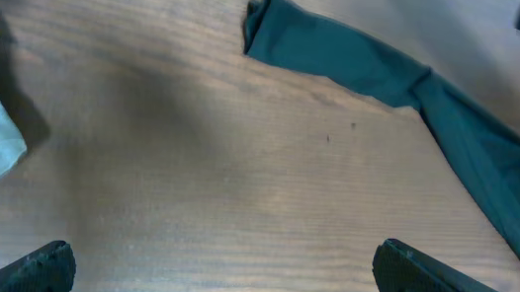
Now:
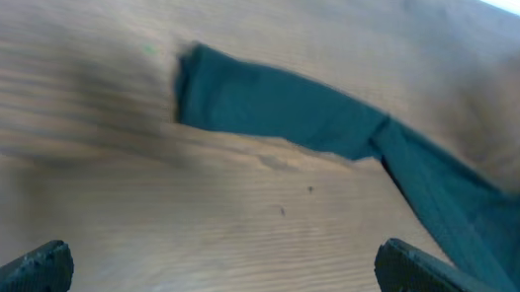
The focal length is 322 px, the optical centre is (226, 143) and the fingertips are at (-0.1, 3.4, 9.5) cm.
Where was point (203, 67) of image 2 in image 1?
[268, 13]
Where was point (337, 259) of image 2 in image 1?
[372, 185]
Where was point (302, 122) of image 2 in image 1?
[349, 68]
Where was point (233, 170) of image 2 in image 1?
[289, 99]
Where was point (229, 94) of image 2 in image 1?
[291, 37]
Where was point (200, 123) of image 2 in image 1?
[263, 58]
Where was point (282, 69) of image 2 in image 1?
[335, 22]
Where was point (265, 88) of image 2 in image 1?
[321, 36]
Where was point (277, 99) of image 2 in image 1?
[329, 45]
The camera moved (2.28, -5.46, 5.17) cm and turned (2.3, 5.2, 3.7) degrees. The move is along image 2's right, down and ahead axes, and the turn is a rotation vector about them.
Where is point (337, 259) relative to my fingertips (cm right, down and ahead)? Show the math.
Match in image 1: (372, 185)
Lens distortion: small
With the camera's turn undone = (372, 185) rotated by (-2.3, -5.2, -3.7) degrees = (341, 188)
Shift in y = 188 − 259 = -71 px
Pixels from centre = 188 − 143 = 45 px
Depth = (focal length × move down − pixels from centre × move ahead) / shift = (322 × (-5.46) − 45 × 5.17) / (-71) = (-1758.12 − 232.65) / (-71) = -1990.77 / (-71) = 28.0 cm
Right of the camera ≈ 9.8 cm
Down from the camera ≈ 10.2 cm
Offset = (right, down, depth) − fingertips = (9.8, 10.2, 28.0) − (-0.1, 3.4, 9.5) = (9.9, 6.8, 18.5) cm
Between the fingers? no
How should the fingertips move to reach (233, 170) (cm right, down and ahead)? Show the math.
Match in image 1: (289, 99)
Lens distortion: small
With the camera's turn undone = (289, 99) rotated by (-2.3, -5.2, -3.7) degrees = (256, 110)
Shift in y = 110 − 170 = -60 px
Pixels from centre = 110 − 143 = -33 px
Depth = (focal length × move down − pixels from centre × move ahead) / shift = (322 × (-5.46) − (-33) × 5.17) / (-60) = (-1758.12 − (-170.61)) / (-60) = -1587.51 / (-60) = 26.5 cm
Right of the camera = (x − centre x) × depth / focal length = (233 − 226) × 26.5 / 322 = 0.6 cm
Down from the camera = (y − centre y) × depth / focal length = (170 − 143) × 26.5 / 322 = 2.2 cm
Offset = (right, down, depth) − fingertips = (0.6, 2.2, 26.5) − (-0.1, 3.4, 9.5) = (0.7, -1.2, 17.0) cm
Between the fingers? no
